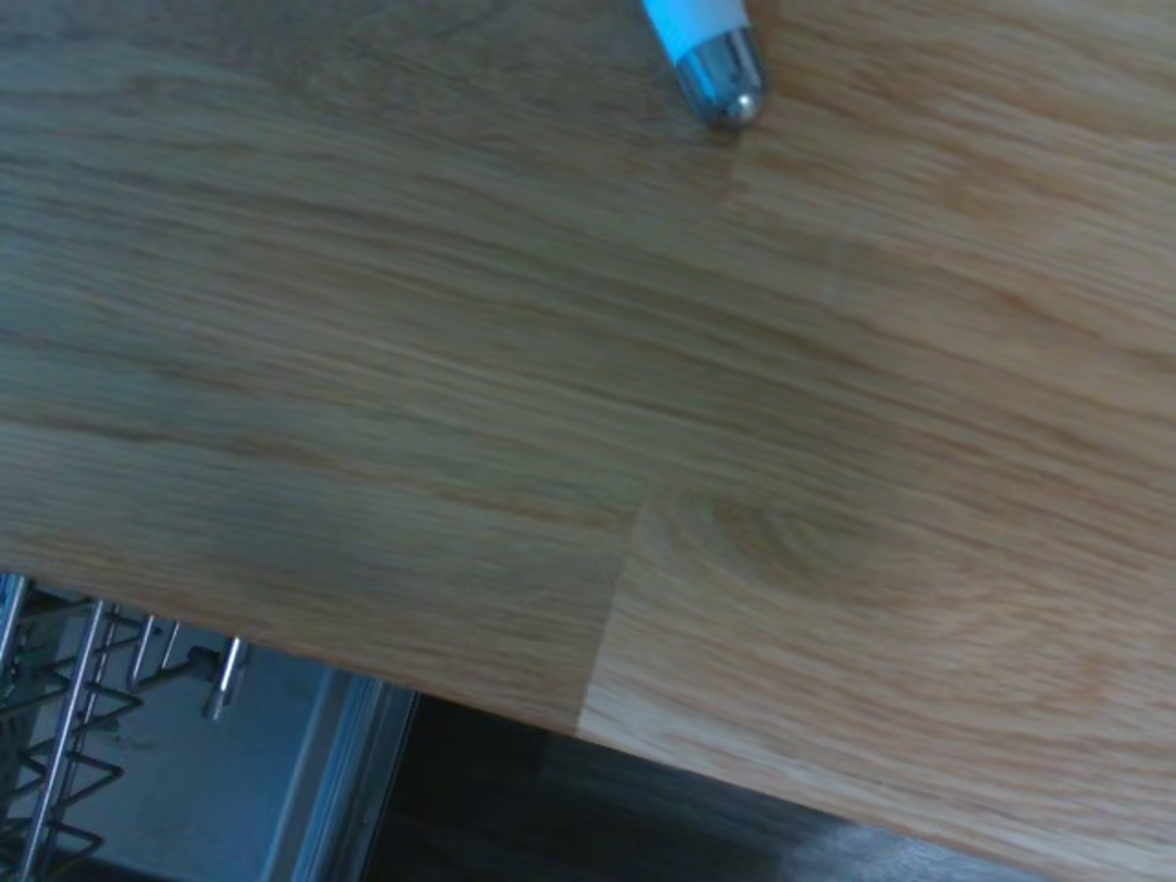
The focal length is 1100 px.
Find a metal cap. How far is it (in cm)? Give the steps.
Position in the image: (721, 74)
Edges: (709, 40), (741, 127)
Apparent size = √((741 − 709)² + (127 − 40)²) = 93 px
Real size ≈ 1.8 cm
Distance = focal length × real size ÷ apparent size = 1100 × 1.8 ÷ 93 = 21.3 cm
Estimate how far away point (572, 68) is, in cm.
21.1
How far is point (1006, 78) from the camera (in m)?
0.21
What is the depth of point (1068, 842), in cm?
21.7
